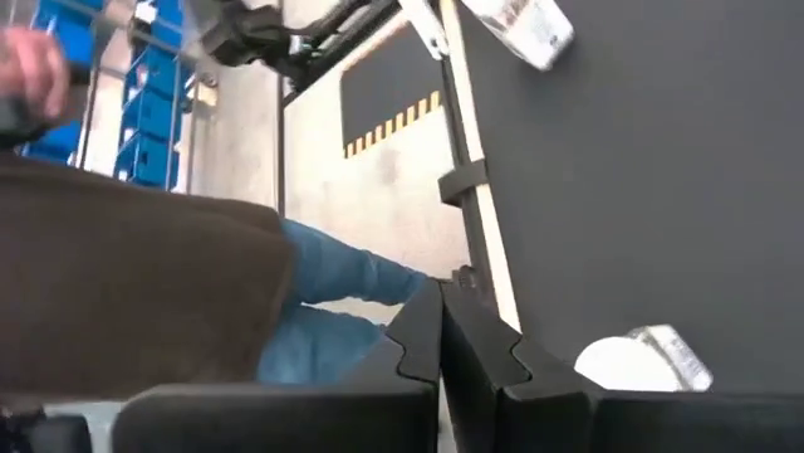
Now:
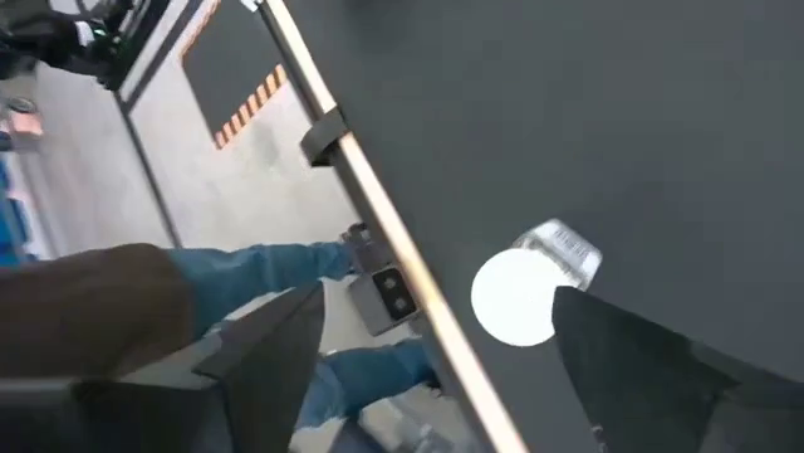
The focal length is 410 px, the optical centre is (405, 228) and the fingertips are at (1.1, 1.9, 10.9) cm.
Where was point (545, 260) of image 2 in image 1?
[658, 359]
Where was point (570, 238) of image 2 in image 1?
[684, 349]
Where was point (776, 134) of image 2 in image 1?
out of view
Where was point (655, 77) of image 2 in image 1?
out of view
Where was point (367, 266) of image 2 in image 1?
[468, 305]
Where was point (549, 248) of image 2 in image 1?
[663, 350]
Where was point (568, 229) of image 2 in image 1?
[681, 341]
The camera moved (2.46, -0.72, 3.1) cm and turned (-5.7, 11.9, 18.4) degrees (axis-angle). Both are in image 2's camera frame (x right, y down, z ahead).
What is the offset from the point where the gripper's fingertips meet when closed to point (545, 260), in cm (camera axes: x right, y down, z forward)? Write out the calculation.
In image 1: (658, 359)
Lens distortion: small, but the parallax is too slight for a reliable depth
Estimated depth ≈ 18.9 cm
Right of the camera = (x - centre x) * depth / focal length = (545 - 405) * 18.9 / 410 = 6.5 cm
Down from the camera = (y - centre y) * depth / focal length = (260 - 228) * 18.9 / 410 = 1.5 cm
From the fingertips = (right, down, depth) - fingertips = (6.5, 1.5, 18.9) - (1.1, 1.9, 10.9) = (5.4, -0.4, 8.0) cm
Would the fingertips close on that exact spot? no
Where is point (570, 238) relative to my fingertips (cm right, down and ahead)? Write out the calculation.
In image 1: (684, 349)
Lens distortion: small, but the parallax is too slight for a reliable depth
Estimated depth ≈ 24.5 cm
Right of the camera = (x - centre x) * depth / focal length = (570 - 405) * 24.5 / 410 = 9.9 cm
Down from the camera = (y - centre y) * depth / focal length = (238 - 228) * 24.5 / 410 = 0.6 cm
From the fingertips = (right, down, depth) - fingertips = (9.9, 0.6, 24.5) - (1.1, 1.9, 10.9) = (8.8, -1.3, 13.6) cm
Would the fingertips close on that exact spot? no
